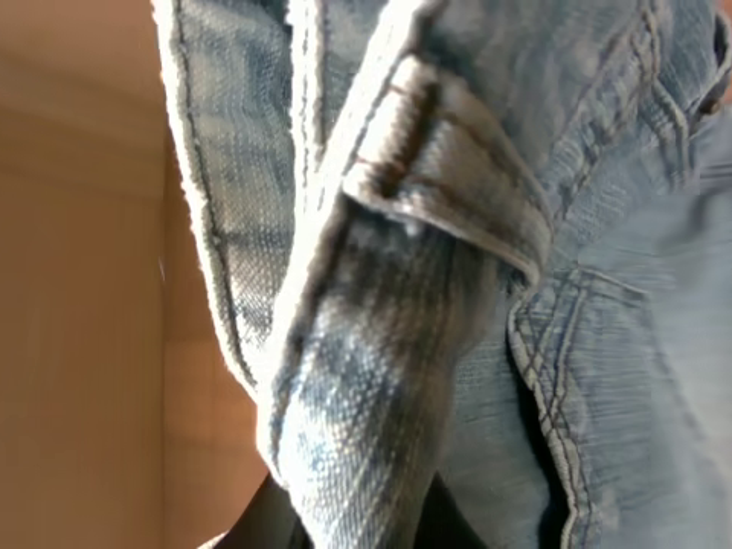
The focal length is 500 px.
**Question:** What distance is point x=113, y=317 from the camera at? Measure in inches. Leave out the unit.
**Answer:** 21.4

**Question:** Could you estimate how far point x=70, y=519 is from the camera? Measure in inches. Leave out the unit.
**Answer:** 19.9

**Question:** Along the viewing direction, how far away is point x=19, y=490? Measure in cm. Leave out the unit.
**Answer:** 47.3

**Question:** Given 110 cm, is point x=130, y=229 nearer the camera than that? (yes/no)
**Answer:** Yes

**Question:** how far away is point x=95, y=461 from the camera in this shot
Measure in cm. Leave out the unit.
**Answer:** 52.5

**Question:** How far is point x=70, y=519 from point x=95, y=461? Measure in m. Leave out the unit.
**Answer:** 0.059

